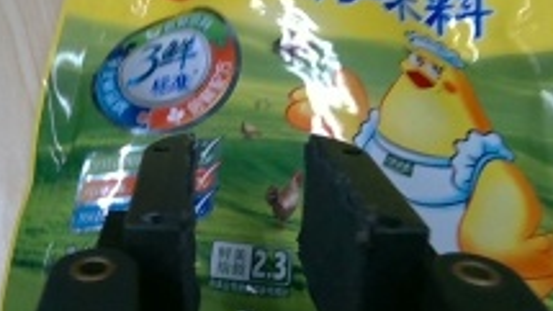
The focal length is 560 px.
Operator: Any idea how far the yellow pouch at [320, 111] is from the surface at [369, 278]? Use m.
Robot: 0.074
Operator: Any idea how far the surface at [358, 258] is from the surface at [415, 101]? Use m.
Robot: 0.083
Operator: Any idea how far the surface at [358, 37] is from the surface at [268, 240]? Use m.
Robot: 0.062
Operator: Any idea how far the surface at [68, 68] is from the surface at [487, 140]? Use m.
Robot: 0.116
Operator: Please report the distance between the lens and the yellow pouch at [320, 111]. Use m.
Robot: 0.145
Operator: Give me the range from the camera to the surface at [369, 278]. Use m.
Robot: 0.076
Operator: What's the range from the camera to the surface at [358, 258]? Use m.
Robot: 0.076
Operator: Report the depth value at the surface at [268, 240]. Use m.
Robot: 0.132
